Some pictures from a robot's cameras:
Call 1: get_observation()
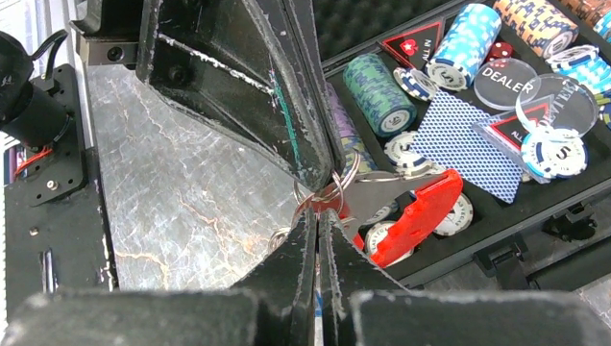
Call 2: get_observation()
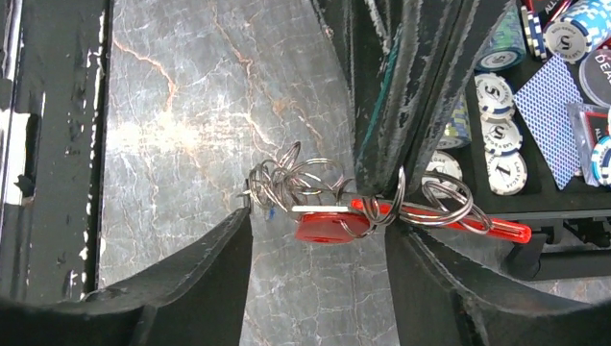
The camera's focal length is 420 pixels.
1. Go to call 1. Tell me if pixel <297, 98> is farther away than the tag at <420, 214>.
no
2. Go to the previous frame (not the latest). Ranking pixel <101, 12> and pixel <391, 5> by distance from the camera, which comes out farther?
pixel <391, 5>
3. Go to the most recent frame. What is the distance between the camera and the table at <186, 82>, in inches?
13.5 in from the camera.
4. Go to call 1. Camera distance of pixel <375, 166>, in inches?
Roughly 13.0 in.
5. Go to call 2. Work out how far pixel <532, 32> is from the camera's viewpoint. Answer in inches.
That's 12.1 in.
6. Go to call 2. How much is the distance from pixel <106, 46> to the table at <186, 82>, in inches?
Looks like 2.8 in.
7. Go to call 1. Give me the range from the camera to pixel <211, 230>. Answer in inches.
About 16.3 in from the camera.
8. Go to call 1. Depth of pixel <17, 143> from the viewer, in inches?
That's 21.1 in.
